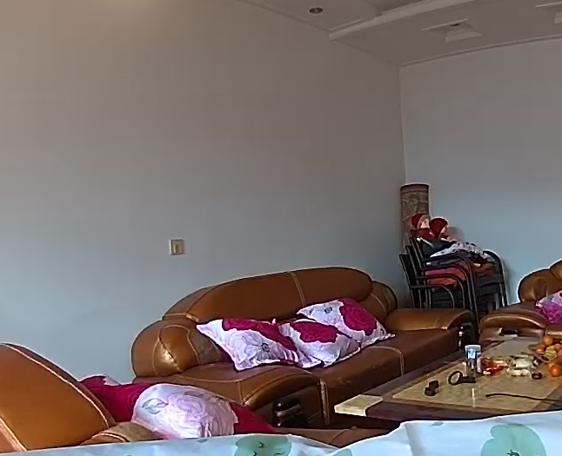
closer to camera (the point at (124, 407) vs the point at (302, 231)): The point at (124, 407)
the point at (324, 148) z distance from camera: 417 cm
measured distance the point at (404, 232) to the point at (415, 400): 325 cm
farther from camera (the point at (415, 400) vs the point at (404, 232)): The point at (404, 232)
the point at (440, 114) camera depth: 476 cm
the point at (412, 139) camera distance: 493 cm
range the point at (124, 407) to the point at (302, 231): 254 cm
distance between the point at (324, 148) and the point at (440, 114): 132 cm
